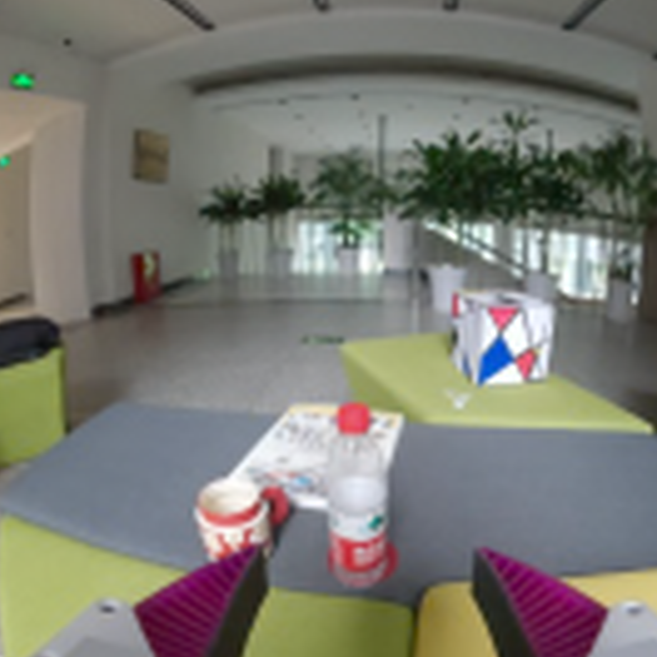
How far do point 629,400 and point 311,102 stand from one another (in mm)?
6326

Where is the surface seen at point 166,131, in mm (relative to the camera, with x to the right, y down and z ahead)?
(-2242, -2746, 5237)

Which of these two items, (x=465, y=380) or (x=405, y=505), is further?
(x=465, y=380)

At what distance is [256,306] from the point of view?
4.604m

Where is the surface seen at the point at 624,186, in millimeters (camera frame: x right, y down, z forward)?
(2772, -1489, 3318)

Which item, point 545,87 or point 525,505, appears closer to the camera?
point 525,505

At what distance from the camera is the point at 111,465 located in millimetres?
732

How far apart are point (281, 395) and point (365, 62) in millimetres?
4828

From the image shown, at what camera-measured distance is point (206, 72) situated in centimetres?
468.2

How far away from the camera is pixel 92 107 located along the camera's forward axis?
383.1 centimetres

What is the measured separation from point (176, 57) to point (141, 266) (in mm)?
2645

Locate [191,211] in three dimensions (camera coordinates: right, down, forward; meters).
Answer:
(-2.062, -1.794, 6.179)

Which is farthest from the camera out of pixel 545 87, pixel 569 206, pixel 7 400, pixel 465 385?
pixel 545 87

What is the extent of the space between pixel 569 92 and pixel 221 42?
452.3 centimetres

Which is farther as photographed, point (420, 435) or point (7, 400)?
point (7, 400)

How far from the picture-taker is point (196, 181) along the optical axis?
6.170 m

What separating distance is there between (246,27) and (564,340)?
4306 mm

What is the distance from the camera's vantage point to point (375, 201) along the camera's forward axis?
5.859 meters

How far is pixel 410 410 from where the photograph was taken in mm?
985

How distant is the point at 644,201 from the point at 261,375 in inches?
150.88

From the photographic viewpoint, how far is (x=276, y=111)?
266.04 inches

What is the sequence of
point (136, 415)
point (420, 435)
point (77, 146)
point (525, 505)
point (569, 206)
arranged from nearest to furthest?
point (525, 505) < point (420, 435) < point (136, 415) < point (569, 206) < point (77, 146)

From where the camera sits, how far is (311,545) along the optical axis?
0.530 m
